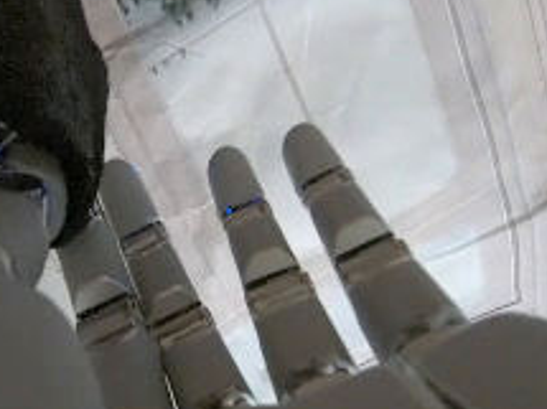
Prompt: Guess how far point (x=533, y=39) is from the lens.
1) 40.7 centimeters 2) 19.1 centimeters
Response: 1

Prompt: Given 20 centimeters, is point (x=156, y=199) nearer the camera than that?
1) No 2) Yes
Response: 1

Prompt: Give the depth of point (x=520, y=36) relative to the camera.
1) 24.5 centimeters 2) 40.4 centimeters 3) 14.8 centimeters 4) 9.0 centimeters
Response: 2

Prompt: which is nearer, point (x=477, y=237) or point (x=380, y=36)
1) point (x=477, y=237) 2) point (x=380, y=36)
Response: 2

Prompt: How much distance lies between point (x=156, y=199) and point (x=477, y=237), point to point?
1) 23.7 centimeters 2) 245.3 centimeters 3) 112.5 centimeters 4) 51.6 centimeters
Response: 1

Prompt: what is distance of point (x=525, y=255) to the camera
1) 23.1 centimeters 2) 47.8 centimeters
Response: 2

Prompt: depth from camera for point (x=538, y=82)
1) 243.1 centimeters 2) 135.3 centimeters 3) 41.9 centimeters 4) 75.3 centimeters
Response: 3

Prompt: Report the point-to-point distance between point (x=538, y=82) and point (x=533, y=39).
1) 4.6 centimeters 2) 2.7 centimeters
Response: 2

